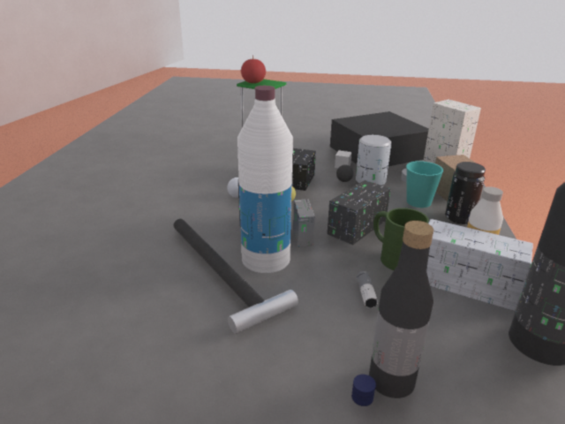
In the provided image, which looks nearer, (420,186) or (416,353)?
(416,353)

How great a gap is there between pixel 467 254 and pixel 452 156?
1.376 feet

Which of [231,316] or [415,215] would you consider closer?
[231,316]

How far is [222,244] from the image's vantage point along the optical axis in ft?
2.88

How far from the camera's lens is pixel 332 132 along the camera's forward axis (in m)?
1.31

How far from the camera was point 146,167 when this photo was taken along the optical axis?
1197 mm

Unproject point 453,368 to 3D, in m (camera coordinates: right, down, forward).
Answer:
(0.230, 0.211, 0.616)

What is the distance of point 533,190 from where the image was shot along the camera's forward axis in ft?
8.48

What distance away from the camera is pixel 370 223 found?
0.91 meters

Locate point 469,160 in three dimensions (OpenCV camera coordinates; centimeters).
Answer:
(43.0, -11.9, 105.3)

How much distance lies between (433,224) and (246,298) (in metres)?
0.33

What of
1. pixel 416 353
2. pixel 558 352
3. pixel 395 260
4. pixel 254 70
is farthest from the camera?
pixel 254 70

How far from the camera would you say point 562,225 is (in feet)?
1.80

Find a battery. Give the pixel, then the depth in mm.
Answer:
(366, 290), 729 mm

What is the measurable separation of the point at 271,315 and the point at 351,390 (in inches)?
6.52

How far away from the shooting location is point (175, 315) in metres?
0.70

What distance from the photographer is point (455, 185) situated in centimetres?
92.7

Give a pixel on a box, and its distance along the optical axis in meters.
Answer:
[383,124], 1.264 meters

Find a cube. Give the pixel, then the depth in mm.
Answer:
(342, 158), 1191 mm

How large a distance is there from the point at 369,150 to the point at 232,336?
0.58m
